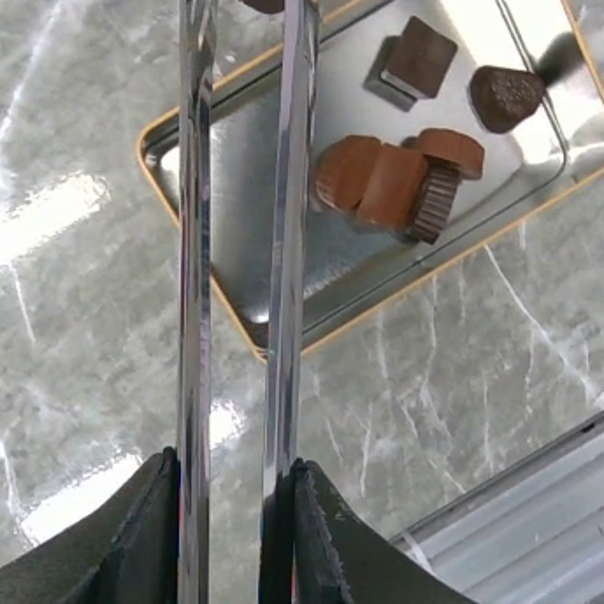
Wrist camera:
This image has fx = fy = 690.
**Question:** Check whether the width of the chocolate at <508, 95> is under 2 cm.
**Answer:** no

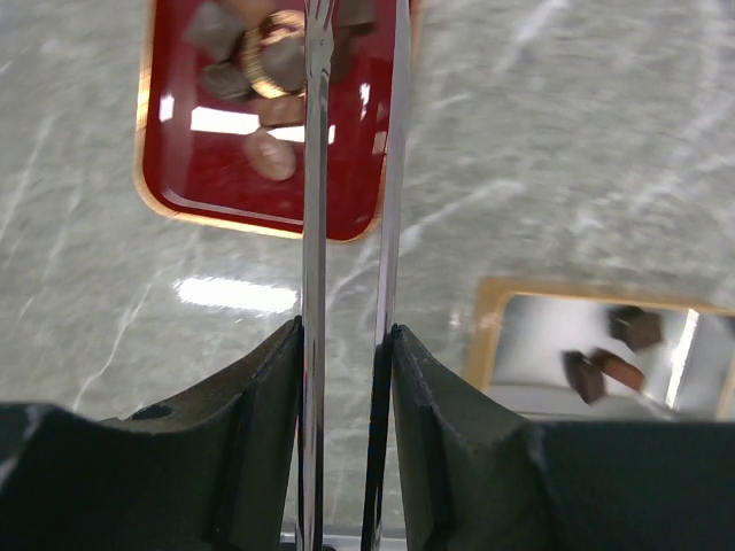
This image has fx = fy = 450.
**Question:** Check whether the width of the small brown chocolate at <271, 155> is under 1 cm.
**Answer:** no

